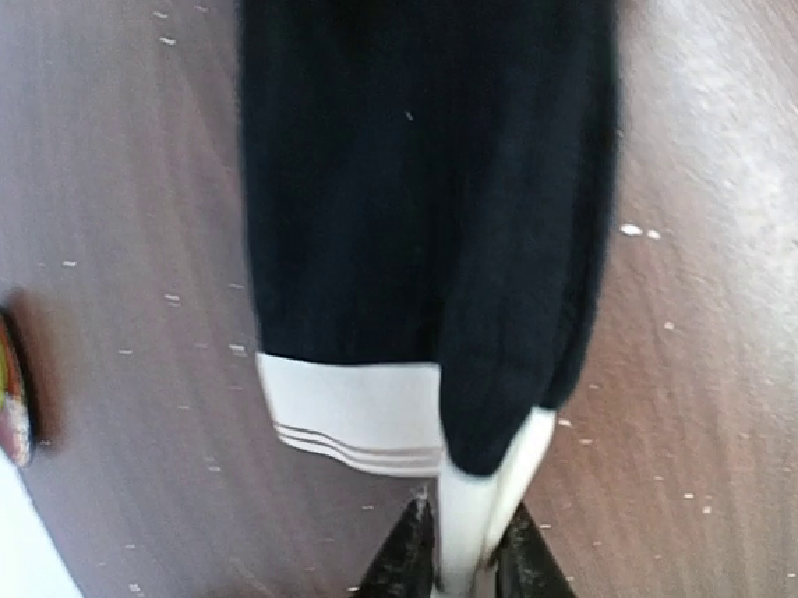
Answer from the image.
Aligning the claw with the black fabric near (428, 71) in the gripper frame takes 1.2 centimeters to the left and 8.9 centimeters up.
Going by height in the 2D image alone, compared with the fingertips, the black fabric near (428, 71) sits higher.
